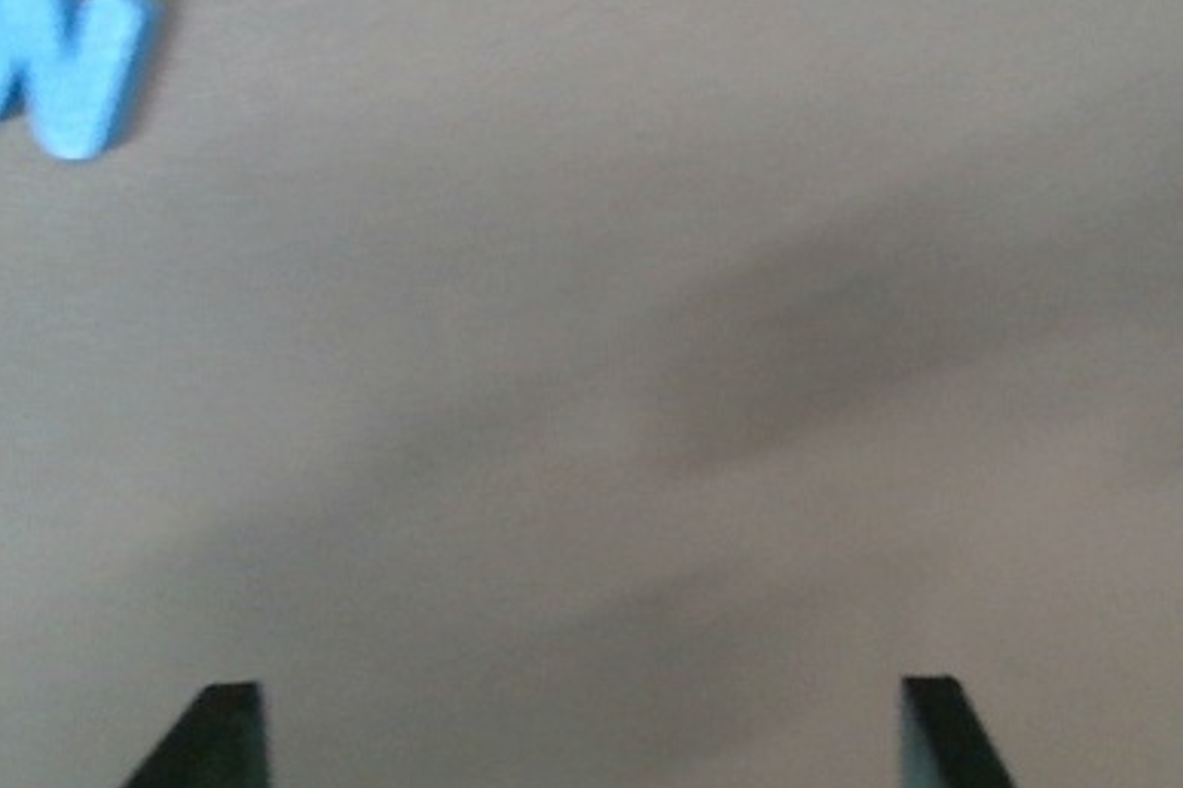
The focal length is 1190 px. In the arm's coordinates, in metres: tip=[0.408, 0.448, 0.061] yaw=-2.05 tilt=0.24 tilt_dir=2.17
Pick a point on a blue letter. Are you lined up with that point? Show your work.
Blue letter: at (16, 38)
Where the gripper would land: (642, 482)
Offset right in the image ~ -0.105 m
Offset up in the image ~ 0.084 m
Image right, in the arm's axes = (cos(yaw), sin(yaw)) = (cos(-2.05), sin(-2.05)) = (-0.461, -0.887)
Image up, in the arm's axes = (-sin(yaw), cos(yaw)) = (0.887, -0.461)
Move = offset right * image right + offset up * image up = -0.105 * (-0.461, -0.887) + 0.084 * (0.887, -0.461) = (0.123, 0.054) m
New position = tip + move = (0.408, 0.448) + (0.123, 0.054) = (0.531, 0.502) m
Distance to move = sqrt(0.123**2 + 0.054**2) = 0.134 m
Lined up (within 0.02 m)? 0.134 >= 0.02, so no
